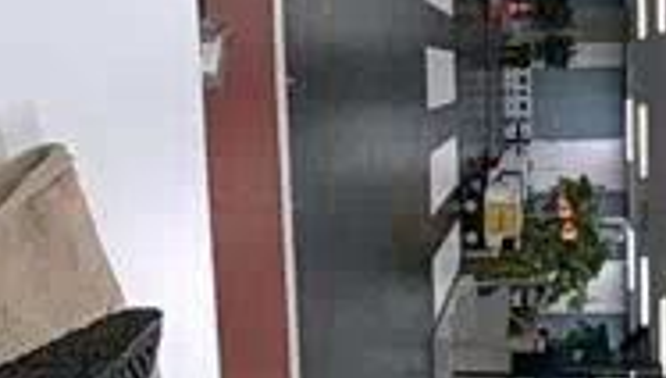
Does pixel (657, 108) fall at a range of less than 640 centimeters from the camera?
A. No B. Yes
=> A
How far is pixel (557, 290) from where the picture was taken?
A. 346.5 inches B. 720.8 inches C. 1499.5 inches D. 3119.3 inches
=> A
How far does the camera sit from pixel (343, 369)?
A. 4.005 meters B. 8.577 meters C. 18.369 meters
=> A
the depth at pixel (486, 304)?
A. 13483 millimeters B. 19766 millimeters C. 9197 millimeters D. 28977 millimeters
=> C
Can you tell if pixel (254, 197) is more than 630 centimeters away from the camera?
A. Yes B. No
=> B
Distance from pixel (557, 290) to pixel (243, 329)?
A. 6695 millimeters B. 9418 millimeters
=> A
